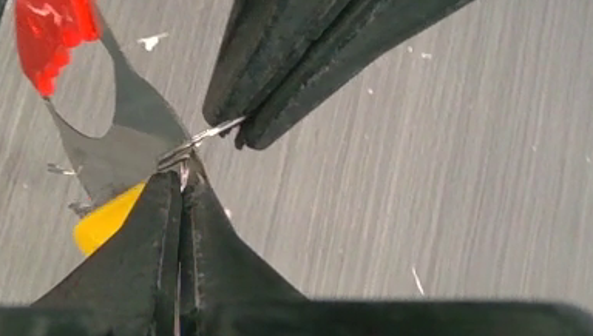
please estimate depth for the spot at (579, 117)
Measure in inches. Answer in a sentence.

The distance between the lens and the spot at (579, 117) is 26.8 inches.

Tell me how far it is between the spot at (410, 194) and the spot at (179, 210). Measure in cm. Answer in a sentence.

The spot at (410, 194) and the spot at (179, 210) sit about 46.8 centimeters from each other.

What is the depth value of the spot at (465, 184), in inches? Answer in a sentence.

Along the camera's viewing axis, the spot at (465, 184) is 23.7 inches out.

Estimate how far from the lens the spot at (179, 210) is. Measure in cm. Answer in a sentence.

The spot at (179, 210) is at a depth of 11.8 centimeters.

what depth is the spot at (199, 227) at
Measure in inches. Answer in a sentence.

The spot at (199, 227) is at a depth of 4.3 inches.

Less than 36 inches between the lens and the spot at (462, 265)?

Yes

